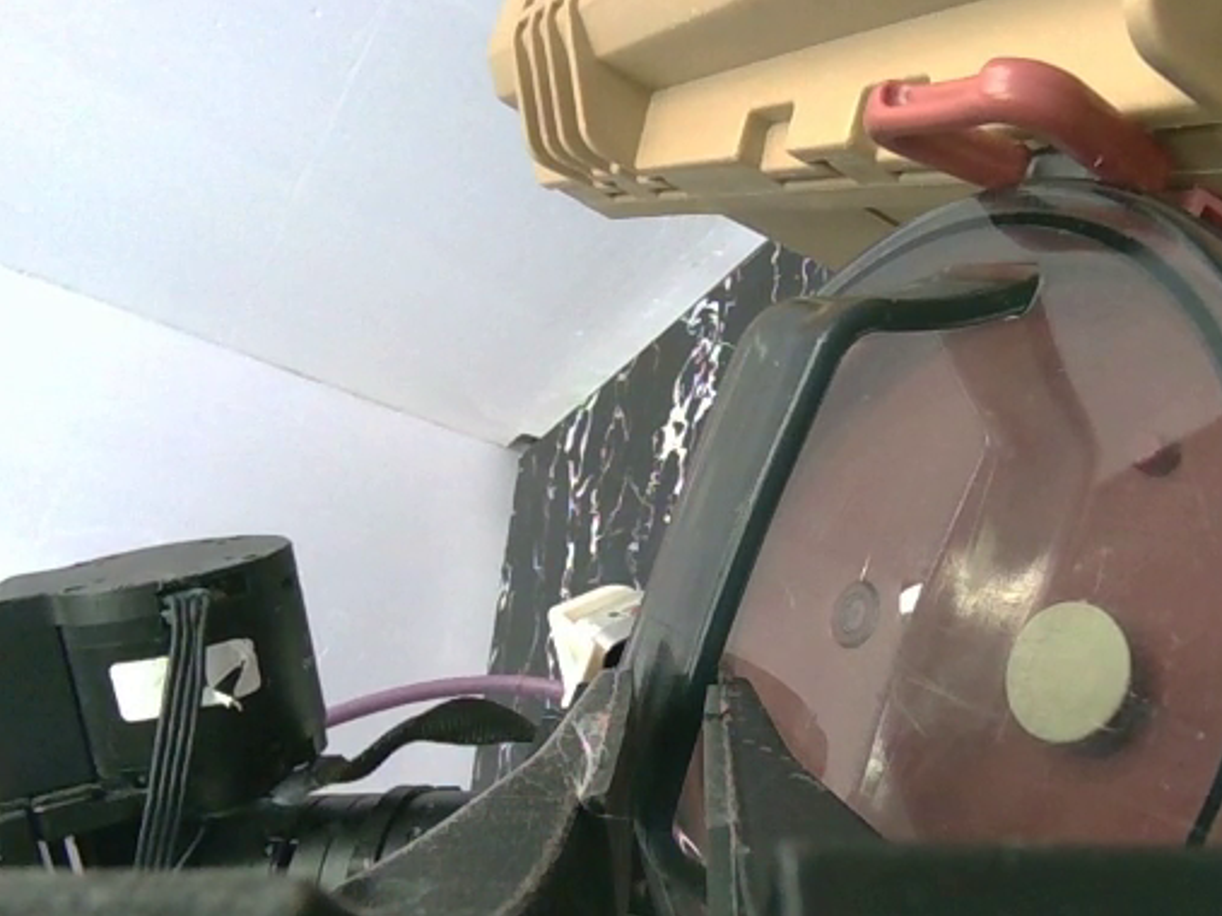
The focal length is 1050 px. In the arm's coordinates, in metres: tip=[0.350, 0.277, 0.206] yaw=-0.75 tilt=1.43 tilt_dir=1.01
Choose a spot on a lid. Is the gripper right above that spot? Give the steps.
Lid: at (1049, 639)
Spot straight below the gripper: (862, 747)
Gap right in the picture ≈ 0.031 m
Gap up in the picture ≈ 0.009 m
Picture right, in the arm's axes = (cos(yaw), sin(yaw)) = (cos(-0.75), sin(-0.75)) = (0.732, -0.682)
Picture up, in the arm's axes = (-sin(yaw), cos(yaw)) = (0.682, 0.732)
Move = gap right × picture right + gap up × picture up = 0.031 × (0.732, -0.682) + 0.009 × (0.682, 0.732) = (0.029, -0.015) m
Target = tip + move = (0.350, 0.277) + (0.029, -0.015) = (0.379, 0.262) m
Distance to move = √(0.029² + (-0.015)²) = 0.033 m
Lined up (within 0.02 m)? 0.033 ≥ 0.02, so no
